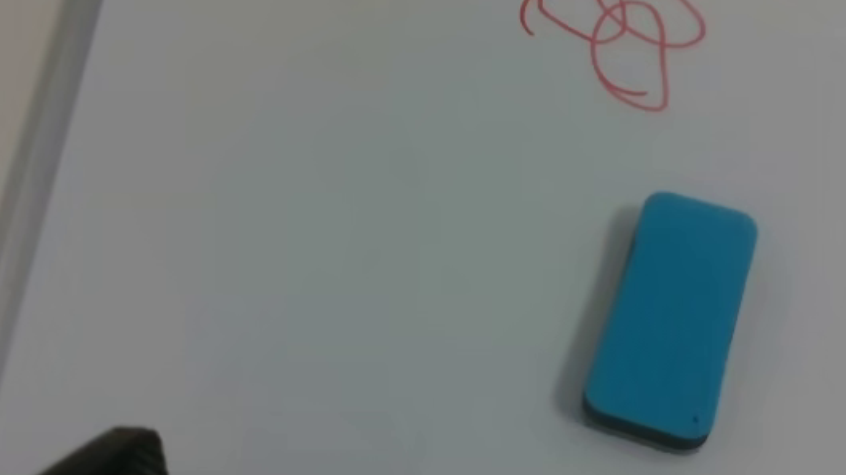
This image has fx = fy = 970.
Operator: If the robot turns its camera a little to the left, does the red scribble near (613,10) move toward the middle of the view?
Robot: no
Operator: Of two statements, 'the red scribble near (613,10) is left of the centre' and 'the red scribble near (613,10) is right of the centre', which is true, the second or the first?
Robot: the second
